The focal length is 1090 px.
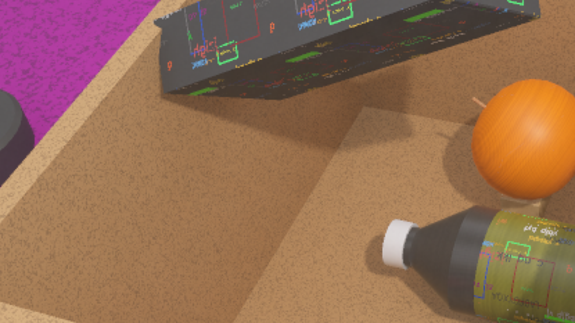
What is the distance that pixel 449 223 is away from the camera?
65.7cm

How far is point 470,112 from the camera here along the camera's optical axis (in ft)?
2.621

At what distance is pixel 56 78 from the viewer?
0.949 metres

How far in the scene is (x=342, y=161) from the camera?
0.805 metres

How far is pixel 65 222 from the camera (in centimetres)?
54.1

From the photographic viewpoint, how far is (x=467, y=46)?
2.480 feet

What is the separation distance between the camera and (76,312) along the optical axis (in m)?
0.561

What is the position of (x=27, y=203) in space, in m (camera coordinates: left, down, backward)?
(0.117, 0.019, -0.513)

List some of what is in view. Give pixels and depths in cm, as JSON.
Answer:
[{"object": "box", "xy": [351, 10], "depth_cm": 49.7}]

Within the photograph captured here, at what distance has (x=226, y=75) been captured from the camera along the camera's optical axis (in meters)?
0.561
